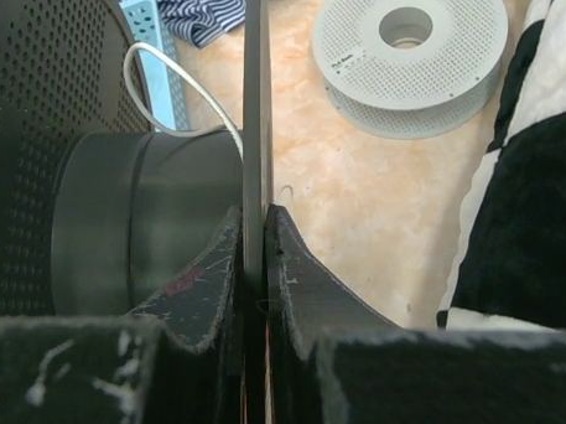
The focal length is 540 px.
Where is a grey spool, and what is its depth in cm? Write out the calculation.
Pixel: (411, 22)
Opposite edges: (312, 47), (503, 47)
Size in the image = 503 - 312 = 191 px
Actual size ~ 19.1 cm
Distance from the camera = focal length * actual size / size in the image = 540 * 19.1 / 191 = 54.0 cm
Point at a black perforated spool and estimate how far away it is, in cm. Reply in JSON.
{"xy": [32, 91], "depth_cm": 14.1}
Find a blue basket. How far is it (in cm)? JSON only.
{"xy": [171, 107], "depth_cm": 57.8}
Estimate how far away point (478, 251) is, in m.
0.39
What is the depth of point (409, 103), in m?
0.52
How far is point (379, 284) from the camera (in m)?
0.52
